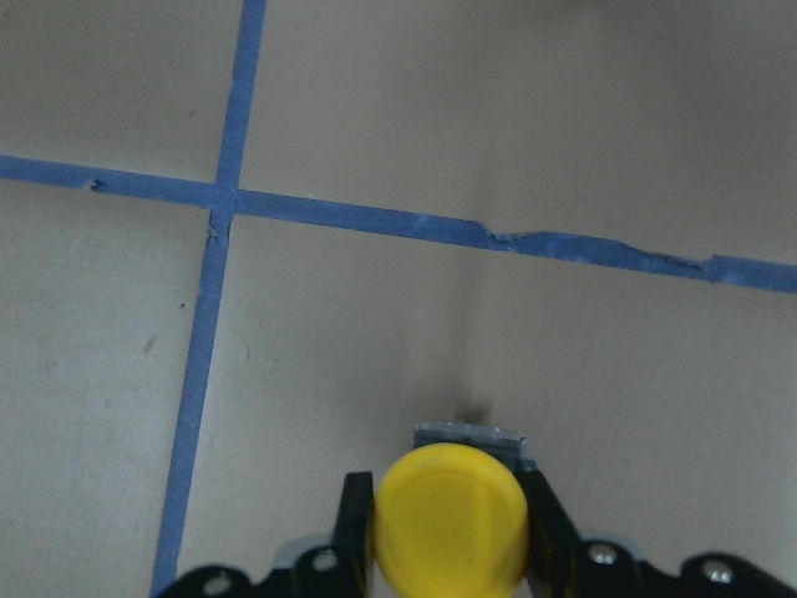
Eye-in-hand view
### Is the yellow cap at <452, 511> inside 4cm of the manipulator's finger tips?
yes

